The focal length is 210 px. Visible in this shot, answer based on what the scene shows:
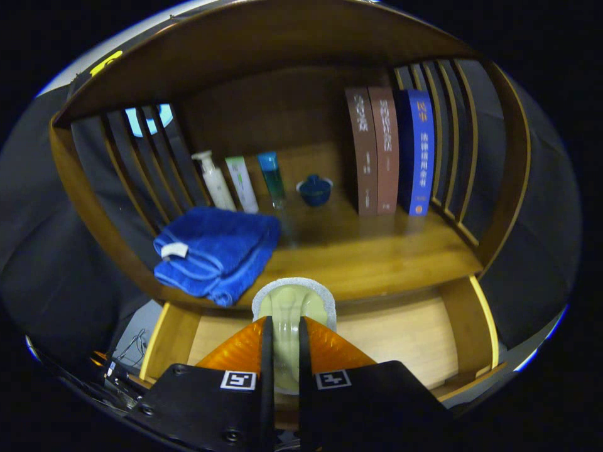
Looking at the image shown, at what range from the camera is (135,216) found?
34.63 inches

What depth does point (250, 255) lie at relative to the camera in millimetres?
292

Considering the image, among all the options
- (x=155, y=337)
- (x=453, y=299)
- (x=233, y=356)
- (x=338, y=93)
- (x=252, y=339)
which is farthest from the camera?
(x=338, y=93)

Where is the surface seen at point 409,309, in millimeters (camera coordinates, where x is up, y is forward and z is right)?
(-167, 303, 198)

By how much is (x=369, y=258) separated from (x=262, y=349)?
0.760ft

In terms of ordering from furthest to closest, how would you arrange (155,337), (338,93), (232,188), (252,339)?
(232,188), (338,93), (155,337), (252,339)

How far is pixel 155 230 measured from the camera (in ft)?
0.960

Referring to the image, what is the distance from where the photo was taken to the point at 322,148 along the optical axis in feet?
1.470

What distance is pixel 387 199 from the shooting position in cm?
35.1

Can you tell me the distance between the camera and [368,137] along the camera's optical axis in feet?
0.912

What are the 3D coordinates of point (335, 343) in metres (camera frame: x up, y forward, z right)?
(-0.072, 0.093, 0.020)

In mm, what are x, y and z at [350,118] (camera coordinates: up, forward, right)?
(185, 262, 76)

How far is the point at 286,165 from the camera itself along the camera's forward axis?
48.0 cm

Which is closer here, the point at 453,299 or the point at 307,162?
the point at 453,299

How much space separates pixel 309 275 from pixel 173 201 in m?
0.314

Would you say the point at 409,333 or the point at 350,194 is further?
the point at 350,194

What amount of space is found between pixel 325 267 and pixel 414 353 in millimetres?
232

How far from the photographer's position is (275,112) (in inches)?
15.34

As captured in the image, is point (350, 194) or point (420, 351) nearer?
point (420, 351)

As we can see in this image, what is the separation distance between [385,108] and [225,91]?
1.134 feet

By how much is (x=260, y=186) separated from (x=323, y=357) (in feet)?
1.600

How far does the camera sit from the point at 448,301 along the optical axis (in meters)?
0.273

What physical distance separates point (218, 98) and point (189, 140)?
14.1 centimetres
